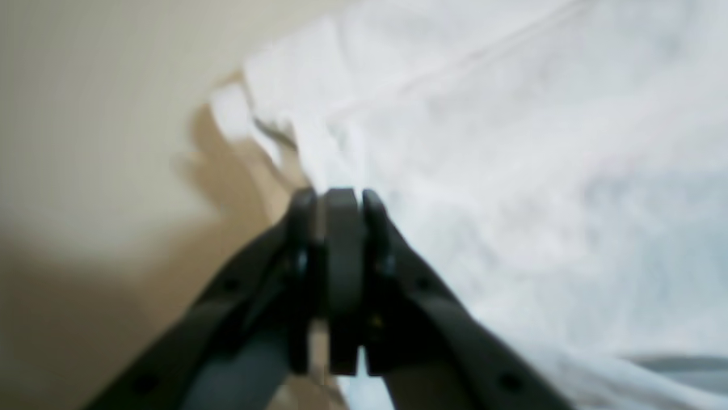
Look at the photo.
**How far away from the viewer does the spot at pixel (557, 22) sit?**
15.9 centimetres

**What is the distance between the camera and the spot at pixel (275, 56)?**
15.7 centimetres

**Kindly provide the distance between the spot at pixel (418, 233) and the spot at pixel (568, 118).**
6.2 centimetres

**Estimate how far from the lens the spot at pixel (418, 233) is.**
14.3 centimetres

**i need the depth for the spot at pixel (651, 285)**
14.8 centimetres

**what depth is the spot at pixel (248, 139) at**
15.9 centimetres

